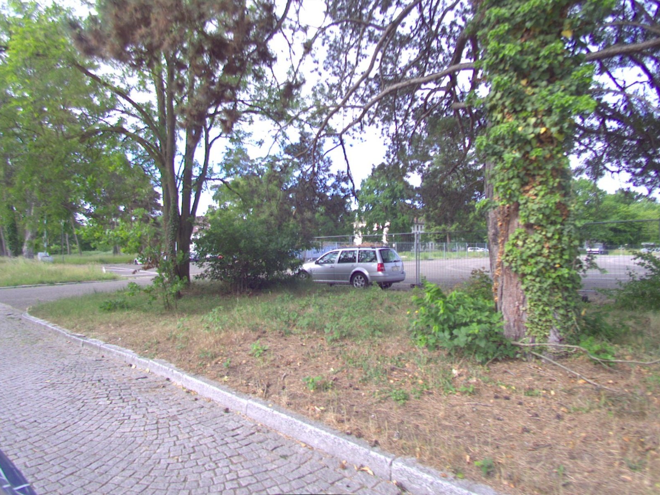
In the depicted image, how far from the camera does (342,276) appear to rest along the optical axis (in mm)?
14018

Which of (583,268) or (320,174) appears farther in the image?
(320,174)

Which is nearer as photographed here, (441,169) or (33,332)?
(33,332)

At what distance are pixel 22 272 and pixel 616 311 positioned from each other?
25.7 m

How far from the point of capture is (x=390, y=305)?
876cm

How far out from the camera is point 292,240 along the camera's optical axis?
11.3 m

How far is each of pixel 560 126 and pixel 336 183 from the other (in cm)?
797

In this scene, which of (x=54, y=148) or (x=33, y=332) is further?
(x=54, y=148)

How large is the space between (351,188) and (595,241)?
27.8 ft

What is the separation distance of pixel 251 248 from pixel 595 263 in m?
8.18

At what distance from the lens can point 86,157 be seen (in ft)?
38.0

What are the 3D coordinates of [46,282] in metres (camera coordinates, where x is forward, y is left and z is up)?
(19.43, 13.73, -1.65)

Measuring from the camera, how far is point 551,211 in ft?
12.9

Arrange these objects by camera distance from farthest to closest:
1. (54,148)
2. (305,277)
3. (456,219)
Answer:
(305,277), (456,219), (54,148)

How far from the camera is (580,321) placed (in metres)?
4.01

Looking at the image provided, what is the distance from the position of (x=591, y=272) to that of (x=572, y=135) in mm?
1339

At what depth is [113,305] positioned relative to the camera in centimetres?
895

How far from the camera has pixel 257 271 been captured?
11.6m

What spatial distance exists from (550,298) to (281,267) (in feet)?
27.5

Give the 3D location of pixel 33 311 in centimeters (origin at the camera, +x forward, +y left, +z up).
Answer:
(1010, 748, -157)

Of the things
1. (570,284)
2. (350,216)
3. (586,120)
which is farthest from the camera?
(350,216)

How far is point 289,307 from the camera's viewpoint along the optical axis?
8360 millimetres

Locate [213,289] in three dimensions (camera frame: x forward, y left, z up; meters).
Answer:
(12.00, 3.43, -1.20)
